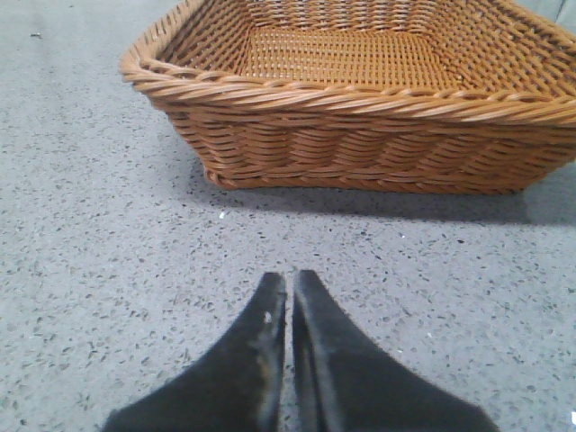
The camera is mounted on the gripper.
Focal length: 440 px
### From the spot at (291,36), how far is the brown wicker basket at (360,118), in millimeters? Number only.
279

### What's the straight distance from the spot at (185,306) over to the spot at (50,34), in millimeters? Number only.
397

### Which object lies further away from the lens, the spot at (291,36) or the brown wicker basket at (360,118)?
spot at (291,36)

### What's the distance from my viewpoint to the spot at (330,364), in millimeters? Number only.
68

